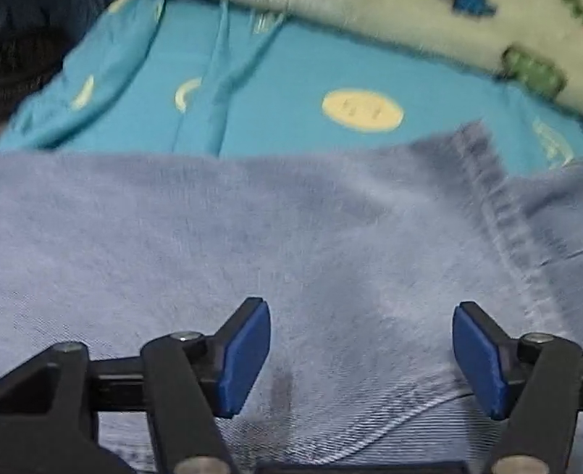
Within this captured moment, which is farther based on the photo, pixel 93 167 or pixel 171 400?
pixel 93 167

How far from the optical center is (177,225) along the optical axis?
246mm

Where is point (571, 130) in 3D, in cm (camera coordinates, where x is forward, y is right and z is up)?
(46.5, 26.9, 10.1)

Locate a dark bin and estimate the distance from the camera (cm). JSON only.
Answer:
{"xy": [2, 67], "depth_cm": 76.5}

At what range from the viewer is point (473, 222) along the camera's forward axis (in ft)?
0.851

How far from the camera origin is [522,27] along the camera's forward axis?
490mm

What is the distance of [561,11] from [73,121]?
0.503m

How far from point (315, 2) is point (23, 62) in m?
0.533

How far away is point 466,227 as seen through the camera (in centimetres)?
25.5

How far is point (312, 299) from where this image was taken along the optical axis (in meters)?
0.211

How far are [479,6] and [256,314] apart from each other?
19.32 inches

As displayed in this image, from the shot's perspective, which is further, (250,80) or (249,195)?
(250,80)

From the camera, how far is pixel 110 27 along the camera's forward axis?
1.777ft

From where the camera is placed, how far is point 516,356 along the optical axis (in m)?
0.102

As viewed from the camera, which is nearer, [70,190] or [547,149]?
[70,190]

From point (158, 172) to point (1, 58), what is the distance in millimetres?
709

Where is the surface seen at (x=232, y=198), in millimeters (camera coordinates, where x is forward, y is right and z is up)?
(263, -29, 19)

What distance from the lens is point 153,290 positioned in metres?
0.213

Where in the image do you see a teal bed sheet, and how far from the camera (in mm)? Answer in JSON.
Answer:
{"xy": [263, 94], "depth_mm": 436}
